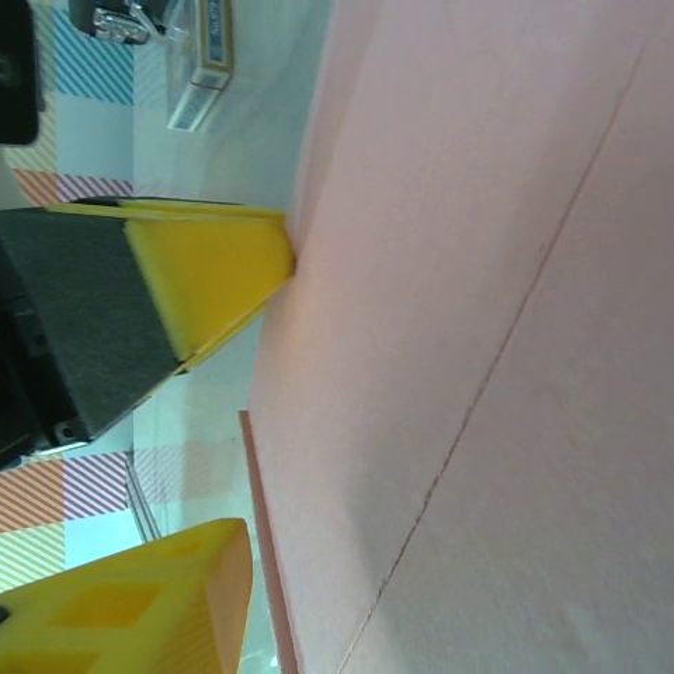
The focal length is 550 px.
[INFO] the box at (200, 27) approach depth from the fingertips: 11.0 inches
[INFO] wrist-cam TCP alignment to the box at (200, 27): left by 3.8 inches / up by 3.7 inches
